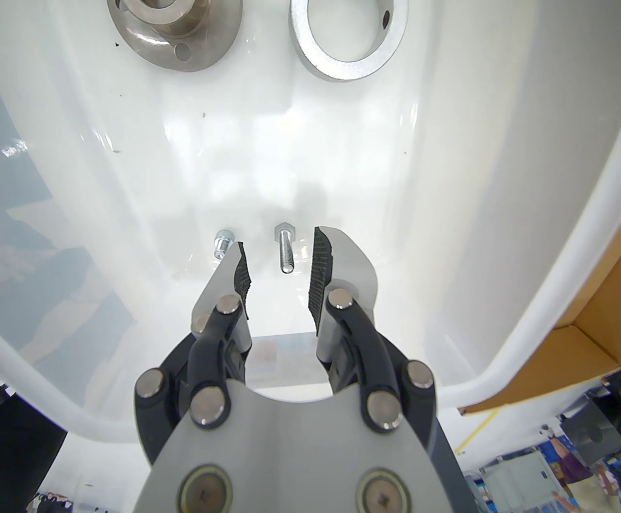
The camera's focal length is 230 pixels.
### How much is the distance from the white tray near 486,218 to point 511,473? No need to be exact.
612cm

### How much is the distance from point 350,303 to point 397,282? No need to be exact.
13cm

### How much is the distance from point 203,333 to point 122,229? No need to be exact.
12cm

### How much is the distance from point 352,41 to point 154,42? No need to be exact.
9cm

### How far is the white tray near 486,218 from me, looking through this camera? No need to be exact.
16cm

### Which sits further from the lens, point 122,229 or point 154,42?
Point 122,229

